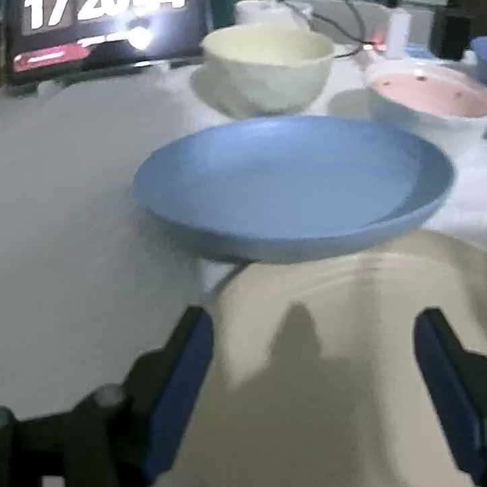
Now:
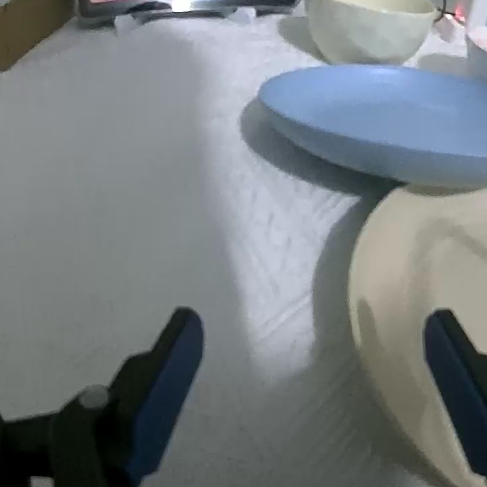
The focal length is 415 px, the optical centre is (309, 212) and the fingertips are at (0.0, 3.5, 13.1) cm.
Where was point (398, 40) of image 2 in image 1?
[292, 89]
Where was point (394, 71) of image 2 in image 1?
[286, 123]
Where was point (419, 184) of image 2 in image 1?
[273, 259]
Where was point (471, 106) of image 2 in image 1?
[363, 153]
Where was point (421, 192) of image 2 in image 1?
[280, 263]
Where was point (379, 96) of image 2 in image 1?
[258, 159]
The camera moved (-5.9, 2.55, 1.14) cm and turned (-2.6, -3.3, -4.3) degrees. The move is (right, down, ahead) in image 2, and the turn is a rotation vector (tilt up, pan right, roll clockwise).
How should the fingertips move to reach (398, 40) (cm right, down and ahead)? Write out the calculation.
Same point in image 1: (292, 89)
Lens distortion: too large to triangulate
Estimated depth: about 31.3 cm
Right of the camera: about 7.3 cm
Down from the camera: about -14.1 cm
Offset = (right, down, depth) - fingertips = (7.3, -14.1, 31.3) - (0.0, 3.5, 13.1) = (7.3, -17.6, 18.2) cm
Between the fingers? no
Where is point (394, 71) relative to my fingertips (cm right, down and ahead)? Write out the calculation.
Same point in image 1: (286, 123)
Lens distortion: small
Without the rotation = (286, 123) rotated by (2.6, 3.3, 4.3) degrees = (317, 103)
Shift in x = 317 - 394 = -77 px
Pixels from centre = 317 - 309 = 8 px
Depth = (focal length * move right - pixels from centre * move ahead) / shift = (415 * (-5.9) - 8 * 1.14) / (-77) = (-2448.5 - 9.12) / (-77) = -2457.62 / (-77) = 31.9 cm
Right of the camera: about 6.9 cm
Down from the camera: about -11.5 cm
Offset = (right, down, depth) - fingertips = (6.9, -11.5, 31.9) - (0.0, 3.5, 13.1) = (6.9, -15.0, 18.8) cm
Between the fingers? no
